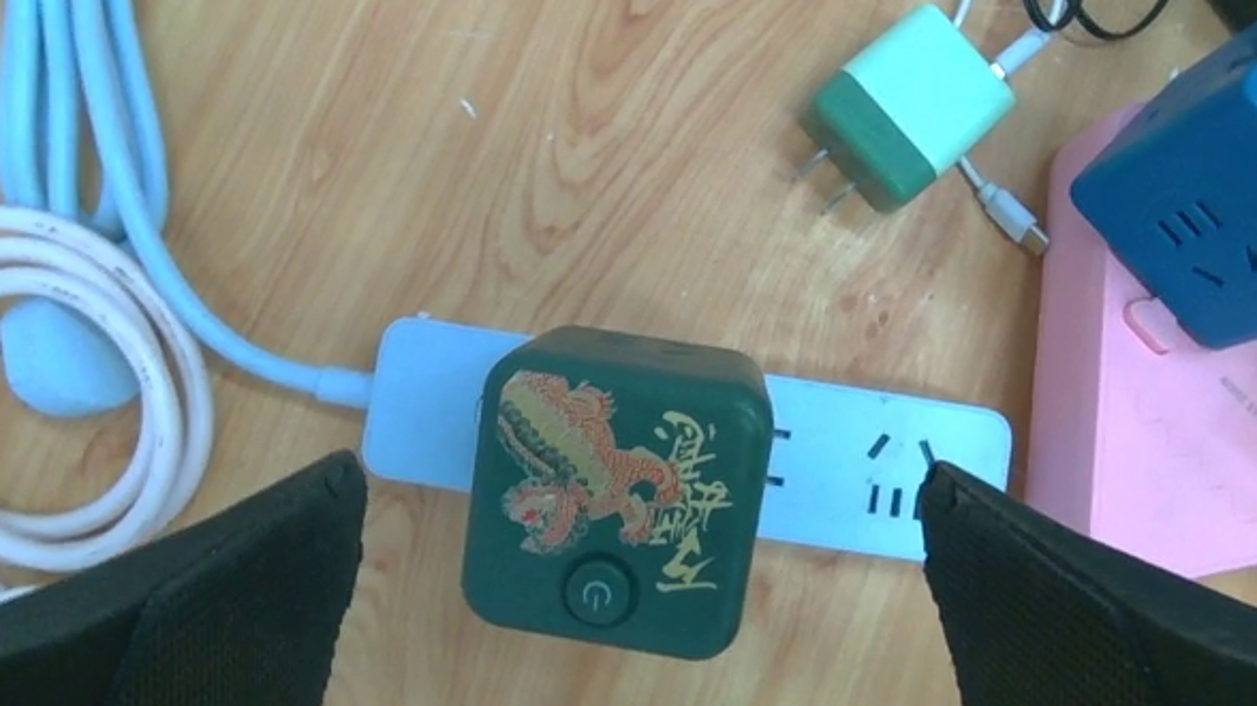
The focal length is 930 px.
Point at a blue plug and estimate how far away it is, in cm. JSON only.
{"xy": [71, 379], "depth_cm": 24.1}
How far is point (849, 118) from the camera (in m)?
0.257
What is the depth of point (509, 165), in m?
0.279
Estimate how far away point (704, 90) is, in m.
0.282
